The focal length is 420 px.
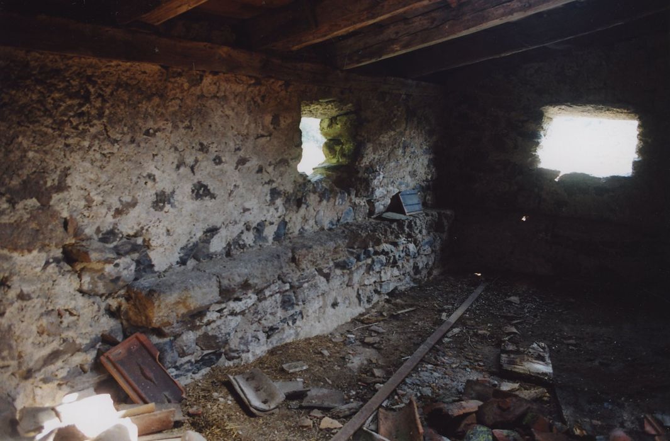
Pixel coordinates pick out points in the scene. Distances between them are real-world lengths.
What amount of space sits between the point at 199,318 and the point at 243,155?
3.74 feet

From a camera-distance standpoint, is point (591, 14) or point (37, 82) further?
point (591, 14)

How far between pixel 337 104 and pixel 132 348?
2566mm

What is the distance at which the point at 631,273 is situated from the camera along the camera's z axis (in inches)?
176

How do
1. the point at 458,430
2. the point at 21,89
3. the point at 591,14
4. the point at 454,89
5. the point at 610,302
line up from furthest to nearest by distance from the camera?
the point at 454,89 > the point at 610,302 > the point at 591,14 > the point at 458,430 > the point at 21,89

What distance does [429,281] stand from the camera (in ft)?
15.9

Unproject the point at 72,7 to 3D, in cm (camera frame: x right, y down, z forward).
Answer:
(-131, -106, 209)

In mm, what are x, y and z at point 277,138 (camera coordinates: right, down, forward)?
(-436, -625, 3178)

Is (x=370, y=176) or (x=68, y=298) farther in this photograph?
(x=370, y=176)

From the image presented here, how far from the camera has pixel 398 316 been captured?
3963mm

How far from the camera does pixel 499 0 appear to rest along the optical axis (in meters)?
2.49

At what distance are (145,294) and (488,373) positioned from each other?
2403mm

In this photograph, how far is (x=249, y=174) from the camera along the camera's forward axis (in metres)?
3.02

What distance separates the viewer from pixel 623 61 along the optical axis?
4.23 metres

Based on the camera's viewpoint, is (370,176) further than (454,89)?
No

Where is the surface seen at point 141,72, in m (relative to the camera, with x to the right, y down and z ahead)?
(-1.10, -0.84, 2.37)

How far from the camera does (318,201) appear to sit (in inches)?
142

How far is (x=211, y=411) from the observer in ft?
7.82

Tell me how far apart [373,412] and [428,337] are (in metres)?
1.18

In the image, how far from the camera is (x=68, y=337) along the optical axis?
7.22ft

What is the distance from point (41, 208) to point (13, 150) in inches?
11.5

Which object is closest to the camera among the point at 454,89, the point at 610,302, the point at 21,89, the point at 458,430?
the point at 21,89

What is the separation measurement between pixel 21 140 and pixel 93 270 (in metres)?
0.73
